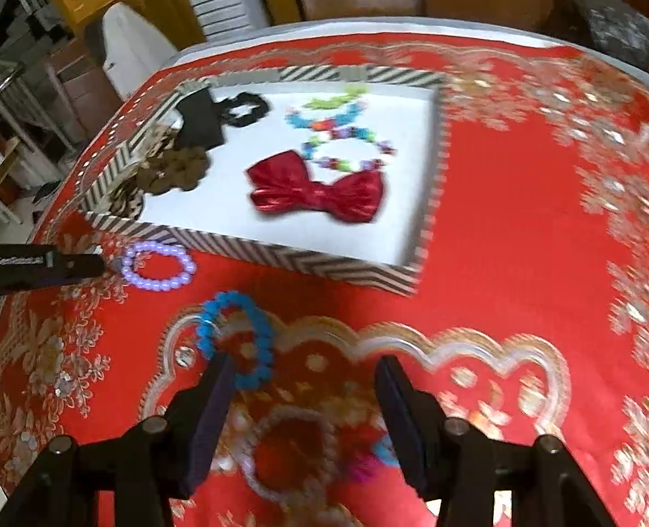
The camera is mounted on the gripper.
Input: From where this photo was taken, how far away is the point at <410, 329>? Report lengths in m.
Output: 0.197 meters
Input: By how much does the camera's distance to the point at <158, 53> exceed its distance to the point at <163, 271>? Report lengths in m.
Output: 0.516 meters
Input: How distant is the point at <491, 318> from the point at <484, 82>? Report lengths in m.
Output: 0.295 meters
